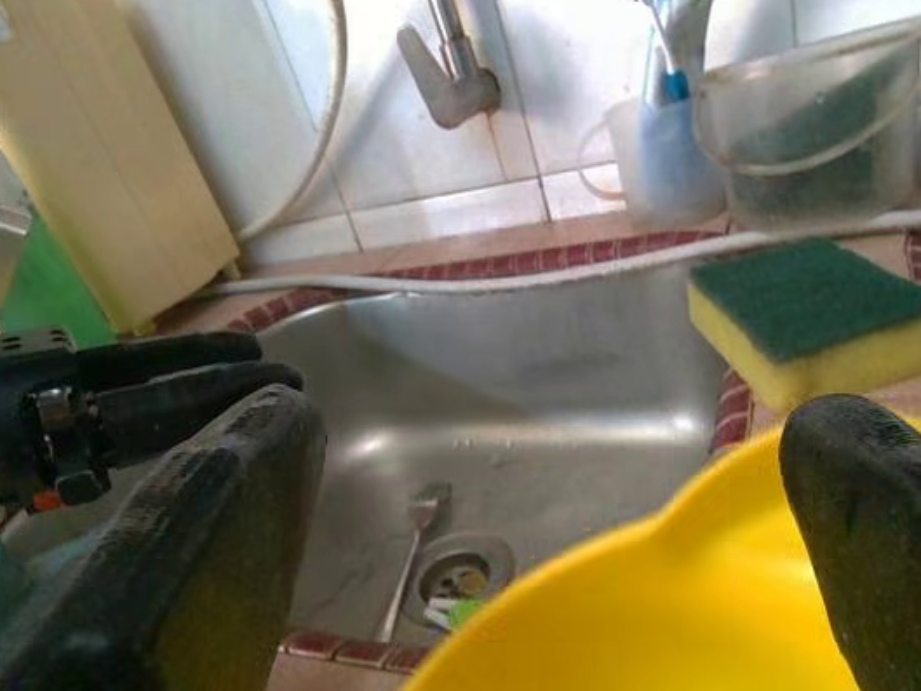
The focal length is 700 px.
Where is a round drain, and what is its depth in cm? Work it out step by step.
Pixel: (458, 564)
Edges: (407, 592), (508, 549)
Size in the image = sqrt((508 - 407)^2 + (592 - 549)^2) = 110 px
Physical size: about 7.7 cm
Depth = focal length * physical size / size in the image = 700 * 7.7 / 110 = 49.0 cm
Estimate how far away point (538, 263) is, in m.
0.50
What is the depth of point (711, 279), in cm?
33.1
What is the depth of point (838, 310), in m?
0.27
